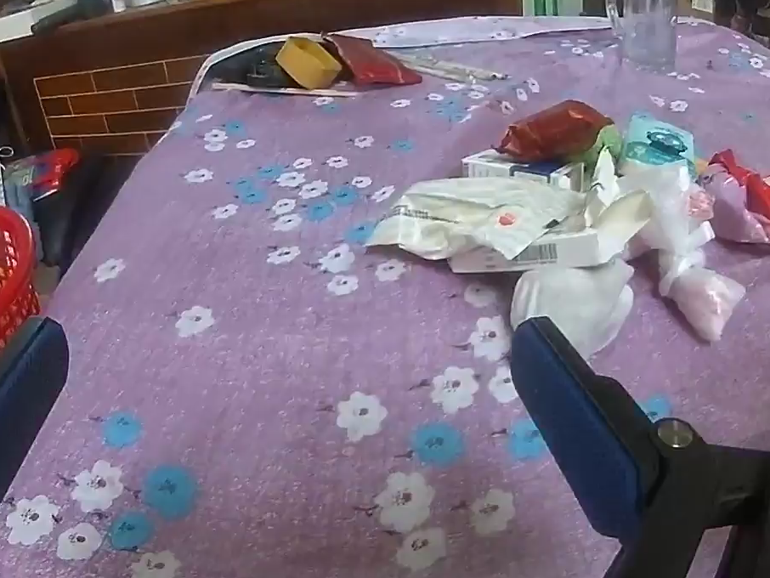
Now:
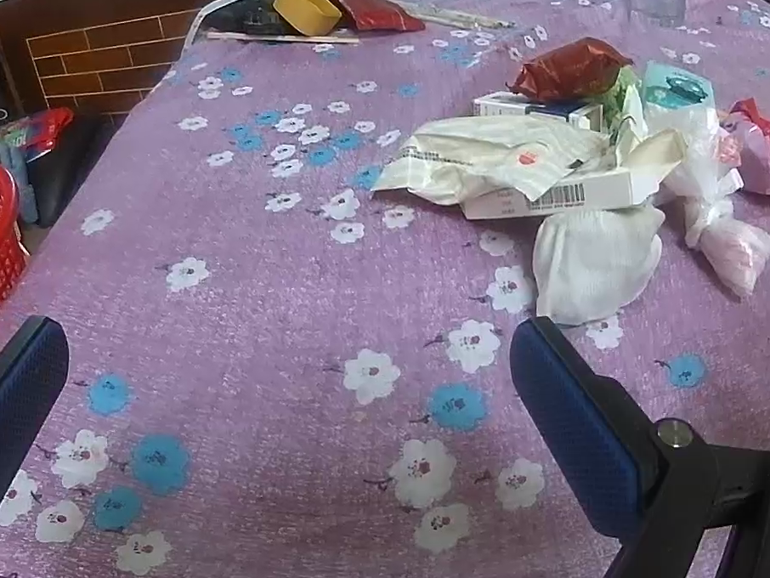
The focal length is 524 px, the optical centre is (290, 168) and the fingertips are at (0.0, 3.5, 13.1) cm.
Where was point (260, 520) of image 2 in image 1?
[259, 541]
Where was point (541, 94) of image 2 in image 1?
[525, 155]
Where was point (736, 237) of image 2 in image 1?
[704, 287]
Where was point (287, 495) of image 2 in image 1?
[284, 520]
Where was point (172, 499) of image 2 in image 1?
[180, 523]
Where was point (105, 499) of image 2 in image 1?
[120, 522]
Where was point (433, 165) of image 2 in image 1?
[422, 222]
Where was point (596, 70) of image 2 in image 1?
[576, 133]
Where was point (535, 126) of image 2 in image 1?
[515, 188]
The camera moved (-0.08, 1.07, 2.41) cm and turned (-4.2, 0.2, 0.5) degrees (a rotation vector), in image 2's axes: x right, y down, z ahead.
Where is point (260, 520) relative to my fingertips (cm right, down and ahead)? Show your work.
Match in image 1: (259, 541)
Lens distortion: too large to triangulate
Depth by eye ≈ 14.4 cm
Right of the camera ≈ -1.0 cm
Down from the camera ≈ 11.6 cm
Offset = (right, down, depth) - fingertips = (-1.0, 11.6, 14.4) - (0.0, 3.5, 13.1) = (-1.0, 8.1, 1.3) cm
Between the fingers? no
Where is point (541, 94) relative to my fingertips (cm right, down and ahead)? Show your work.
Match in image 1: (525, 155)
Lens distortion: too large to triangulate
Depth by eye ≈ 27.1 cm
Right of the camera ≈ 14.3 cm
Down from the camera ≈ -4.2 cm
Offset = (right, down, depth) - fingertips = (14.3, -4.2, 27.1) - (0.0, 3.5, 13.1) = (14.3, -7.7, 14.0) cm
Between the fingers? no
